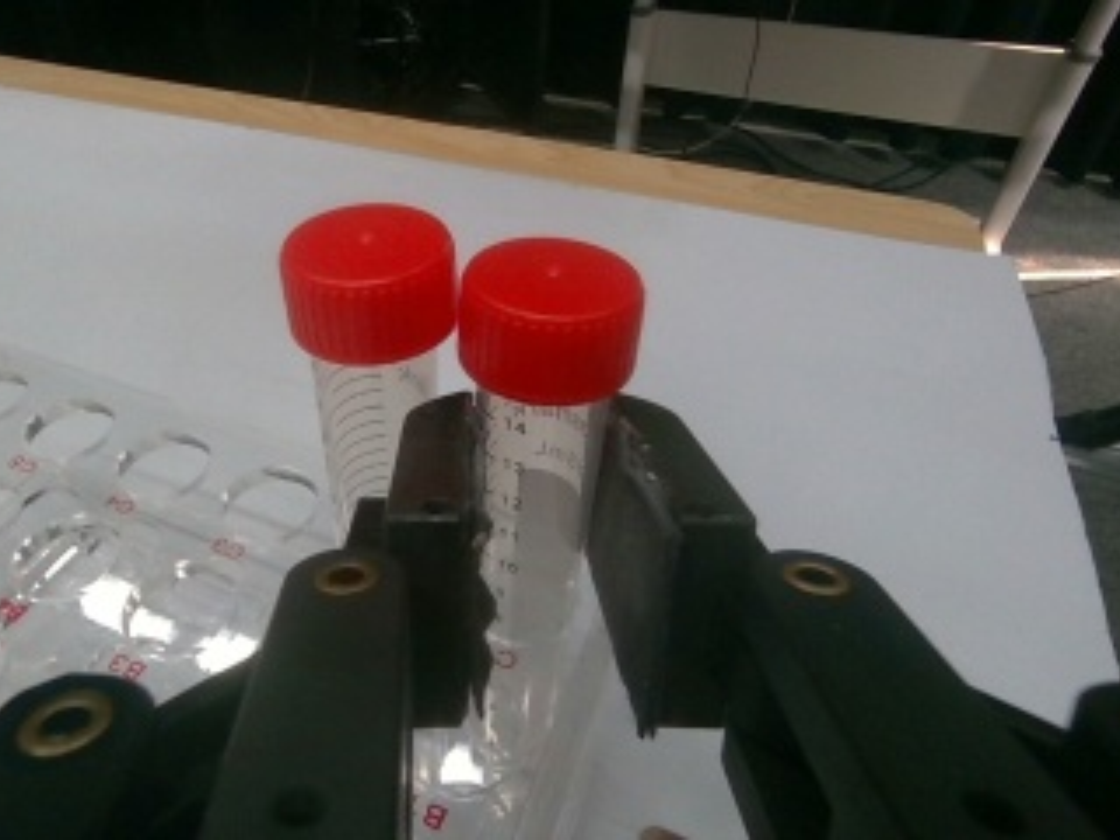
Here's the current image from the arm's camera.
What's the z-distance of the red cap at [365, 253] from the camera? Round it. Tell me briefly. 7 centimeters or so.
